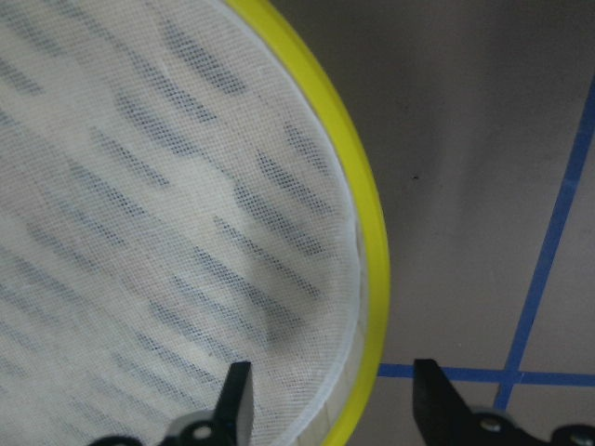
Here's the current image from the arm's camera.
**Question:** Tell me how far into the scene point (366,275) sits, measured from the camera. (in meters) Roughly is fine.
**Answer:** approximately 0.13 m

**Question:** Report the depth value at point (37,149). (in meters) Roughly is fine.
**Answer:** approximately 0.14 m

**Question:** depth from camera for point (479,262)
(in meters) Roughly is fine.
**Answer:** approximately 0.26 m

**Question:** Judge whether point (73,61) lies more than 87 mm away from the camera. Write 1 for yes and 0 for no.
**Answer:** 1

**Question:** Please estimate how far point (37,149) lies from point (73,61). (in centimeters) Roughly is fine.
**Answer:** approximately 3 cm

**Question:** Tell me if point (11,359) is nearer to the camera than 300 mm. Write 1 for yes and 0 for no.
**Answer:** 1

